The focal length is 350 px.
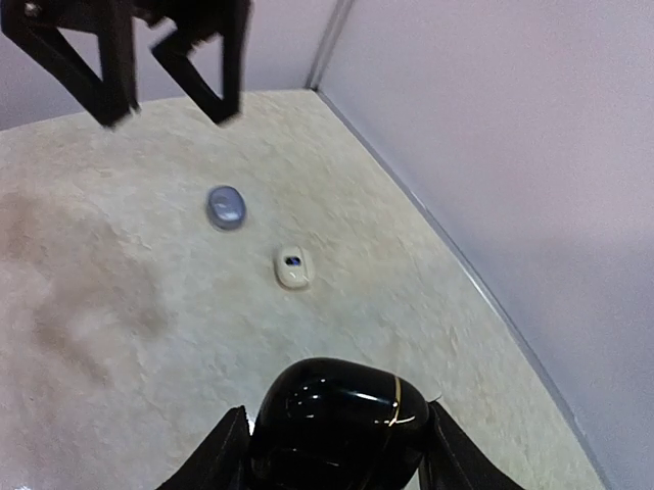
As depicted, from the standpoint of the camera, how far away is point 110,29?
79 mm

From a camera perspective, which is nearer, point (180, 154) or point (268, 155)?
point (180, 154)

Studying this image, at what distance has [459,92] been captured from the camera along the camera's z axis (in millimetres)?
510

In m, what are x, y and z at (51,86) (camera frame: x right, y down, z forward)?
(-0.478, -0.272, 0.426)

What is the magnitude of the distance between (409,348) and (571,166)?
0.339 m

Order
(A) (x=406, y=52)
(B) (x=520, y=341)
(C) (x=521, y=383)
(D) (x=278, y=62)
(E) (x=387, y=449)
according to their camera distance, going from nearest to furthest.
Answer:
(E) (x=387, y=449) < (C) (x=521, y=383) < (B) (x=520, y=341) < (A) (x=406, y=52) < (D) (x=278, y=62)

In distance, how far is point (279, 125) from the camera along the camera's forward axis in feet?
2.022

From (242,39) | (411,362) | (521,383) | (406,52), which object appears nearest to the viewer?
(242,39)

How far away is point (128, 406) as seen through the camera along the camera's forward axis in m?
0.269

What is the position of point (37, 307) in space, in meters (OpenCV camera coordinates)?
(-0.314, 0.069, 0.281)

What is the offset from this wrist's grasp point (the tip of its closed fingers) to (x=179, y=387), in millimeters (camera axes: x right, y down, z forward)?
(-147, 88, 207)

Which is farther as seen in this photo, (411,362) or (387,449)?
(411,362)

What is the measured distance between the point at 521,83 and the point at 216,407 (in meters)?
0.571

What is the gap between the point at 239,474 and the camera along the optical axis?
7.9 cm

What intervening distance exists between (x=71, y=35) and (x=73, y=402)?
1.775 ft

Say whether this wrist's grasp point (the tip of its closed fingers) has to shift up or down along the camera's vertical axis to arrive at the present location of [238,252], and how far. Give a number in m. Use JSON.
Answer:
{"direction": "up", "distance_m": 0.042}

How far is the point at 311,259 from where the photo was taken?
431mm

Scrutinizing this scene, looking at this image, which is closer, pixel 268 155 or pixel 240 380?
pixel 240 380

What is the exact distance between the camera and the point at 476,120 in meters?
0.502

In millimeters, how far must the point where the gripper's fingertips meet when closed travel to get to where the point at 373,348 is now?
324

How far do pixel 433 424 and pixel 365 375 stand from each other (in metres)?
0.023

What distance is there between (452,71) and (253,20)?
38.9 centimetres

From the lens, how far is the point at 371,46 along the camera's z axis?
2.053 feet

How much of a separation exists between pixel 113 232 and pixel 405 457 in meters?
0.418

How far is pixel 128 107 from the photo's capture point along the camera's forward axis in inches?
3.66

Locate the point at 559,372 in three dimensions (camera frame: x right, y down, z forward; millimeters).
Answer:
(390, 216, 471)

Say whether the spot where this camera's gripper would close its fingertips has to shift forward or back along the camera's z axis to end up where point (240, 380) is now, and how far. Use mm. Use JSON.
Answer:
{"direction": "forward", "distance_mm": 235}
